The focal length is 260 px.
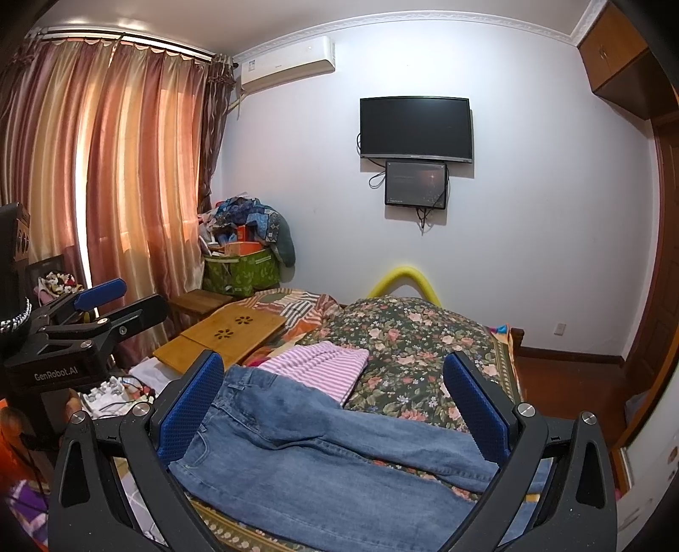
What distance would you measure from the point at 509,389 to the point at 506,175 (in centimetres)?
137.2

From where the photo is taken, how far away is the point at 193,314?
127.2 centimetres

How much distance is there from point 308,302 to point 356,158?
3.475ft

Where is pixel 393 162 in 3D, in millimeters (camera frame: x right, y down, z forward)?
(385, -758, 1514)

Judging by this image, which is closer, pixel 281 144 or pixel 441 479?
pixel 441 479

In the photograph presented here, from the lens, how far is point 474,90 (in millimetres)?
1181

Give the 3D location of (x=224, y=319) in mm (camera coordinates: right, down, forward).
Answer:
(-480, 168, 1090)

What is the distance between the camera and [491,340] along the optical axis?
75.2cm

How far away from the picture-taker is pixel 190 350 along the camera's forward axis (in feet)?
2.813

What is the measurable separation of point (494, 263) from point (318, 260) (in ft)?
4.214

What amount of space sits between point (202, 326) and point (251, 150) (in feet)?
5.404

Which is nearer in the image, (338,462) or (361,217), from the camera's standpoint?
(338,462)

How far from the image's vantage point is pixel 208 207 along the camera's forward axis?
207.4 centimetres

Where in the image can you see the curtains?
(106, 178)

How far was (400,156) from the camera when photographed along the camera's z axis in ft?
4.840

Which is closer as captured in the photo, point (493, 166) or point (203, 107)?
point (493, 166)

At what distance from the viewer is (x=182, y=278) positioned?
1713mm

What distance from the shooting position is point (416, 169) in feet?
4.805
